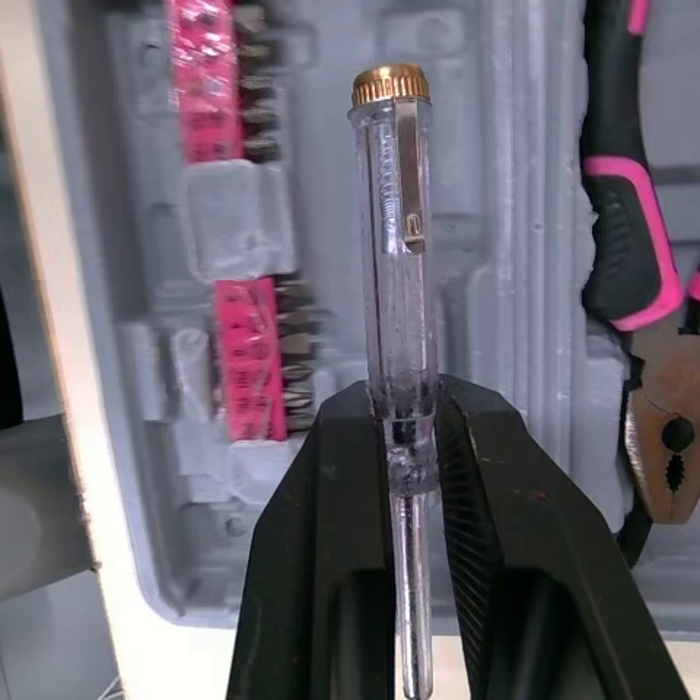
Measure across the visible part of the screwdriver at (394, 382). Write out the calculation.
Actual size: about 1.1 cm
Edges: (368, 383), (437, 381)
Apparent size = sqrt((437 - 368)^2 + (383 - 381)^2) = 69 px
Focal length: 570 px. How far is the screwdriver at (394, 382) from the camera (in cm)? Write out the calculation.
Depth = focal length * actual size / apparent size = 570 * 1.1 / 69 = 9.1 cm
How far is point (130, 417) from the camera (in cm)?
17.3
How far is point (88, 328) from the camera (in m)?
0.166
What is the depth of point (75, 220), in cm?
15.8
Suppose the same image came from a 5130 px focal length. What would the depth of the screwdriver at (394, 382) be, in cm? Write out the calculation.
Depth = focal length * actual size / apparent size = 5130 * 1.1 / 69 = 81.8 cm
